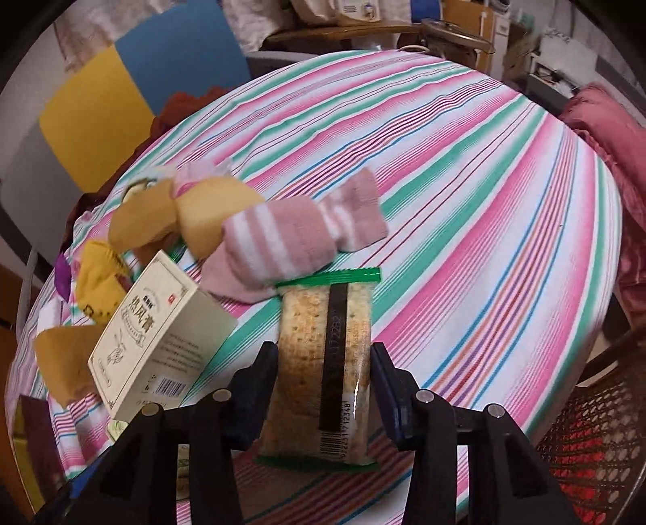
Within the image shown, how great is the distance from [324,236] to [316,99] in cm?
25.6

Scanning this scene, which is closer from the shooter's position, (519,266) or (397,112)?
(519,266)

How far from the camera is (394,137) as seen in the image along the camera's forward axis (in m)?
0.211

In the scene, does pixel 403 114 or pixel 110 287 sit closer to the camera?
pixel 110 287

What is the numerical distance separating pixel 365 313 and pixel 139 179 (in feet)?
0.751

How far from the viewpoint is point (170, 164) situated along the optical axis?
26.5 cm

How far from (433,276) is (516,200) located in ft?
0.401

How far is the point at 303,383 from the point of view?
11.0cm

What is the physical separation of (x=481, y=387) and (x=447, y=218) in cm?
11.7

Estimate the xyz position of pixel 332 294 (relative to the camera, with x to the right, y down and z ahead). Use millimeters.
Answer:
(5, 6, 130)

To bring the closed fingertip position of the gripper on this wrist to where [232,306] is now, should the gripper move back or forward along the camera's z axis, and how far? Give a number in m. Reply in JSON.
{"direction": "forward", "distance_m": 0.031}

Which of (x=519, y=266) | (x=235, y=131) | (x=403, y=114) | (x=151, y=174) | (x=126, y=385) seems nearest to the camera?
(x=126, y=385)

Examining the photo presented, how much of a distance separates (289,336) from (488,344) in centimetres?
11.4

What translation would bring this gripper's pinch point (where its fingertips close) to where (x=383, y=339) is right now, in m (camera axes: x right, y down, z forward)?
(0.033, -0.005, 0.003)

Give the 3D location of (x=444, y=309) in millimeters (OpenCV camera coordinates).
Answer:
(71, 16, 131)

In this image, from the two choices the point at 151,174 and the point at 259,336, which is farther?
the point at 151,174

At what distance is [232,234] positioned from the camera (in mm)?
131

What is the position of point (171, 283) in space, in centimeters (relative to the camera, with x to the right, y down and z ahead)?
(-8.0, 0.1, 11.5)

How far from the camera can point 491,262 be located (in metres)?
0.138

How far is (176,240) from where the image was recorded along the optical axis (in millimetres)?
182

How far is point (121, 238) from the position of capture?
5.16 inches

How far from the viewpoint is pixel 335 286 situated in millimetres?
133

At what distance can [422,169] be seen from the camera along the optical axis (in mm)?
187

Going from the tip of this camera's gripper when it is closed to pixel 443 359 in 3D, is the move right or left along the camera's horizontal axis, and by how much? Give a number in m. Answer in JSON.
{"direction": "right", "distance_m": 0.065}

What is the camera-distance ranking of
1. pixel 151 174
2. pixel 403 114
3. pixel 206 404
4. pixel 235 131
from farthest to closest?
pixel 235 131
pixel 403 114
pixel 151 174
pixel 206 404

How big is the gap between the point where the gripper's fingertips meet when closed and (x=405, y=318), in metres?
0.049

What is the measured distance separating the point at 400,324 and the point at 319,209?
0.263 ft
